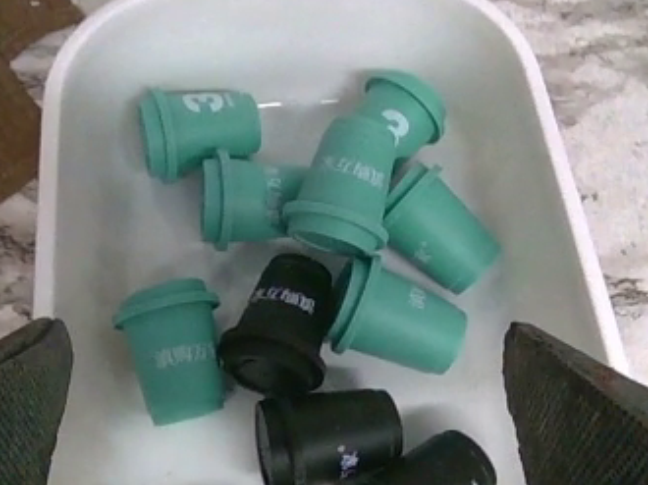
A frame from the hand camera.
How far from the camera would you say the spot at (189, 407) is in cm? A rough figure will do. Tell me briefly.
It's 24 centimetres away.
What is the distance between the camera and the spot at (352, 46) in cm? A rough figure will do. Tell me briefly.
The spot at (352, 46) sits about 29 centimetres away.
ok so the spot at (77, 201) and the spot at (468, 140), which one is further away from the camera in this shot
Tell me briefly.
I think the spot at (468, 140).
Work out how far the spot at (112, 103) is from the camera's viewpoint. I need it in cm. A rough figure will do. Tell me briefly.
About 28 centimetres.
